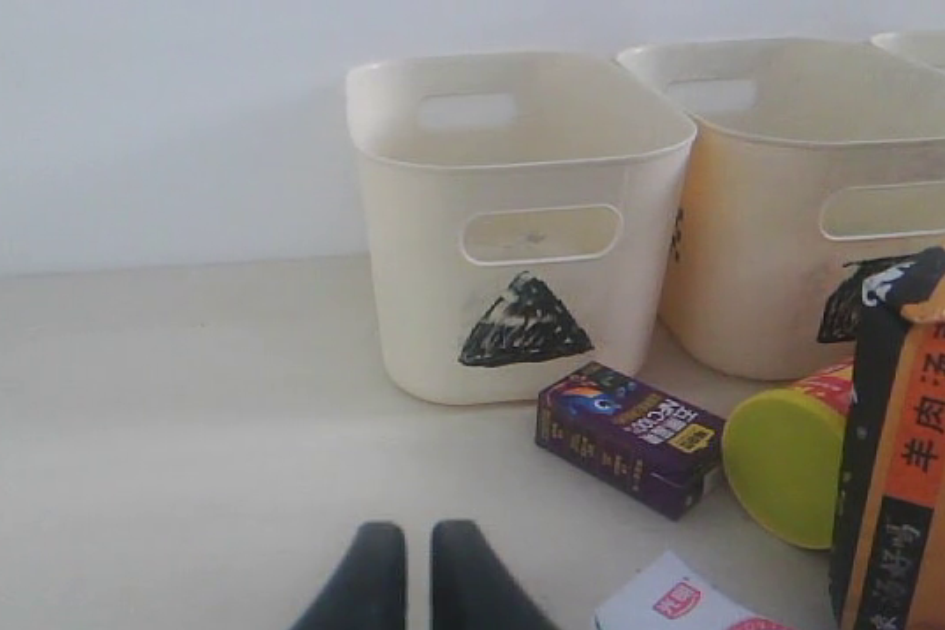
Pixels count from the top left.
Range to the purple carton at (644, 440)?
Around 15.7 inches
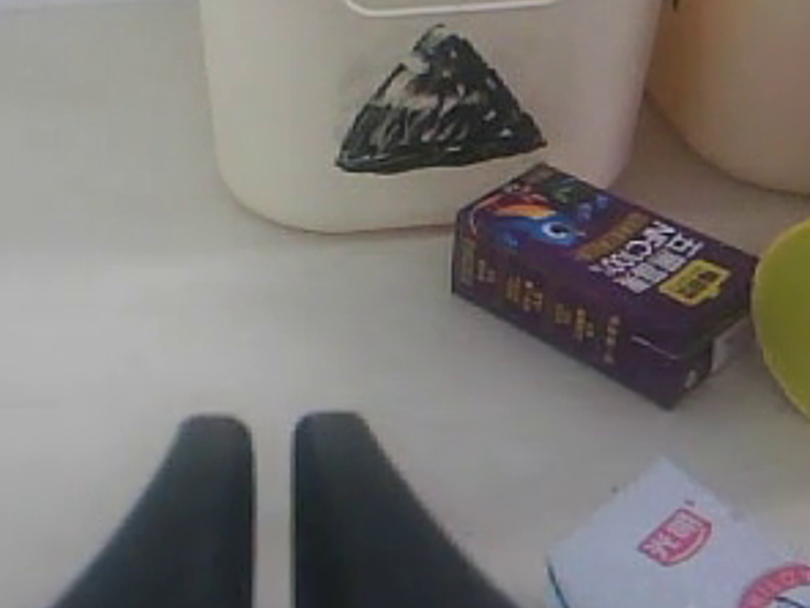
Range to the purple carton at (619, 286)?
Around 15.7 inches
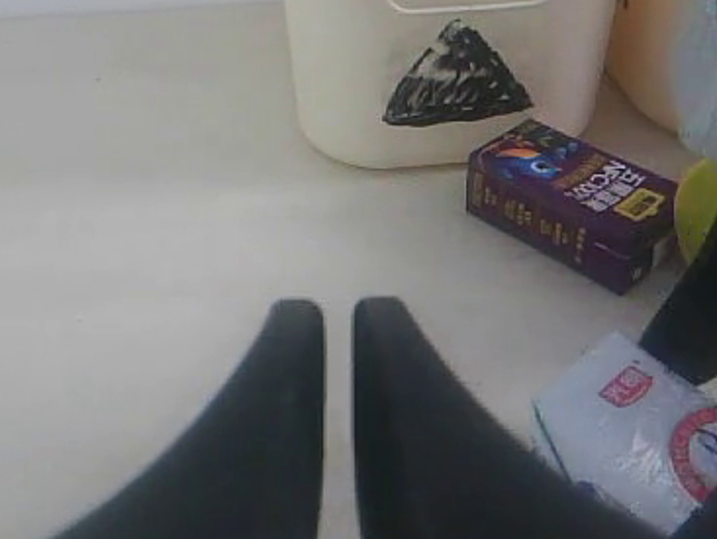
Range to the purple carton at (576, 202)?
Around 15.8 inches
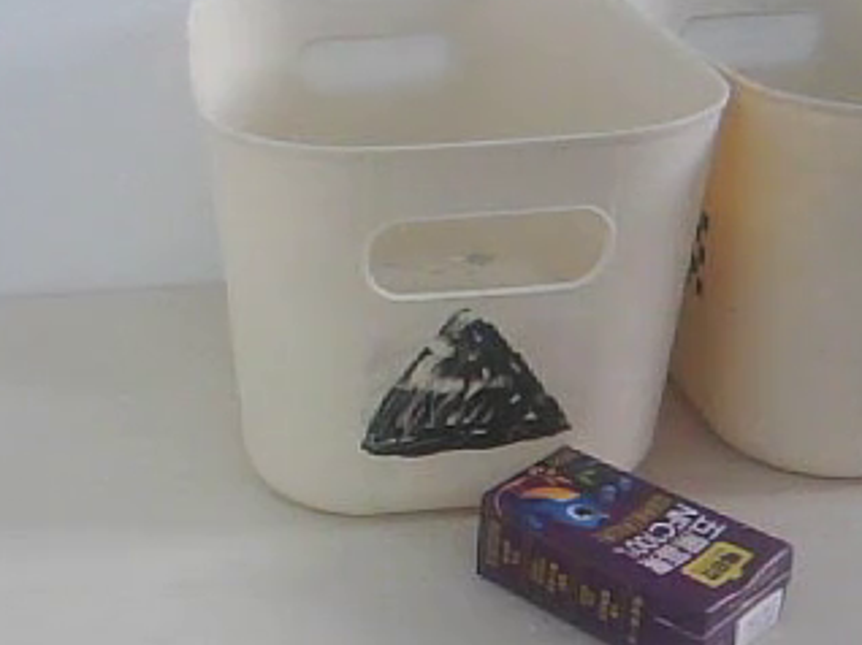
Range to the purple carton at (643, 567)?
Around 15.7 inches
